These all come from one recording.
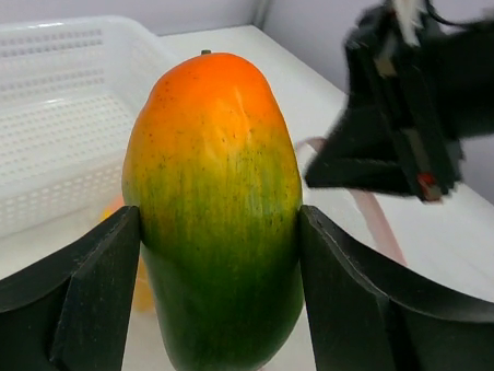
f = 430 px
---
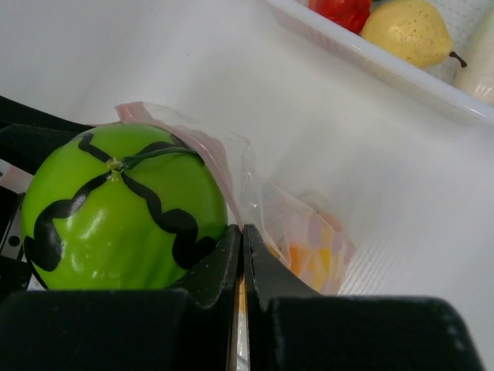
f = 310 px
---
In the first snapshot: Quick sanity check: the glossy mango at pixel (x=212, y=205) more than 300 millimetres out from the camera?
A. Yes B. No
B. No
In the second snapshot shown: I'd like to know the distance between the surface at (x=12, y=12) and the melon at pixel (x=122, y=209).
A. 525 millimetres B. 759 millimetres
A. 525 millimetres
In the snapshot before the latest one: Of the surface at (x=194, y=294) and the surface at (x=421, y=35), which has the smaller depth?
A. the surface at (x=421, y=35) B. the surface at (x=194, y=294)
B. the surface at (x=194, y=294)
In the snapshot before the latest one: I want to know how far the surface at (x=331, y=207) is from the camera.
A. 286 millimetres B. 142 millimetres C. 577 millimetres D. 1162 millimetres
C. 577 millimetres
